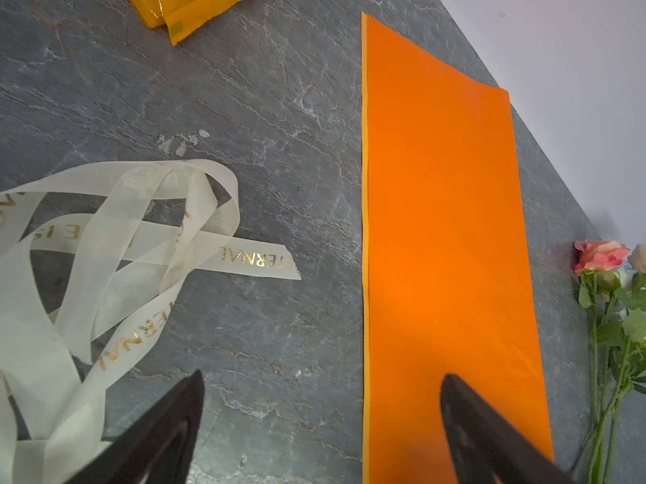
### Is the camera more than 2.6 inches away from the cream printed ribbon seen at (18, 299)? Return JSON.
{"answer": true}

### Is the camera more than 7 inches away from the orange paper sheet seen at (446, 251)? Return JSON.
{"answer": true}

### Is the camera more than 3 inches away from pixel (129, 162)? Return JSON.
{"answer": true}

